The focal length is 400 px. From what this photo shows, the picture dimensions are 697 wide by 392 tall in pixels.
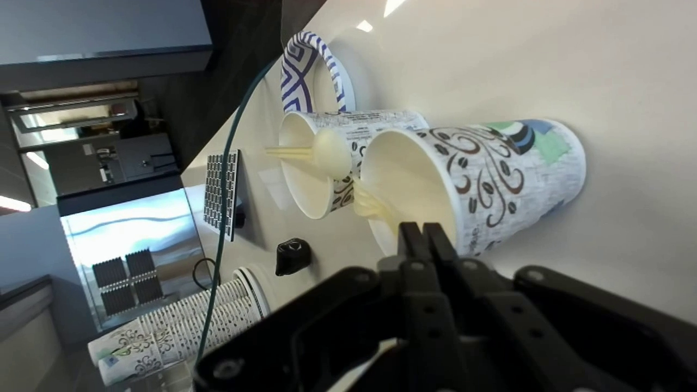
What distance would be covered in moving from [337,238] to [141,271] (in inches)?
55.19

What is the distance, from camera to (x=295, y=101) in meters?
0.526

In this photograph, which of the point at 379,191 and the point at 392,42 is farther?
the point at 392,42

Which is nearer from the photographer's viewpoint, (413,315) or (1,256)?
(413,315)

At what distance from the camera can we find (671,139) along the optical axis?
0.207m

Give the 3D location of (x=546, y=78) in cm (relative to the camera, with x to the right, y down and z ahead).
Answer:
(12.4, -7.7, 25.4)

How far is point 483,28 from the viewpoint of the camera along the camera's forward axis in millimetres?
282

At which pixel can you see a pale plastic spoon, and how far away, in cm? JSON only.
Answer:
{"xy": [375, 204], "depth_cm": 23.5}

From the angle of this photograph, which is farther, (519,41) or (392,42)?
(392,42)

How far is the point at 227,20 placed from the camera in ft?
10.887

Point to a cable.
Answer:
(222, 218)

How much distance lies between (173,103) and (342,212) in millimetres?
6188

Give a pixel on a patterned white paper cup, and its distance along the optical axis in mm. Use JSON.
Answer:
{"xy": [506, 179], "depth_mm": 189}

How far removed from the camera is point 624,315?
101 millimetres

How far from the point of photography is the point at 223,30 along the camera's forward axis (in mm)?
3455

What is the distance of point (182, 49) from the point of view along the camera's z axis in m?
3.610

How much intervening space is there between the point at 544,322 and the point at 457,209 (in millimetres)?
81

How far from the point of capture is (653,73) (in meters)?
0.205

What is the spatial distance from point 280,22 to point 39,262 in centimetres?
193.9

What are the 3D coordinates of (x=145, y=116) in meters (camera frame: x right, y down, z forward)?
(-3.449, -1.379, 6.673)
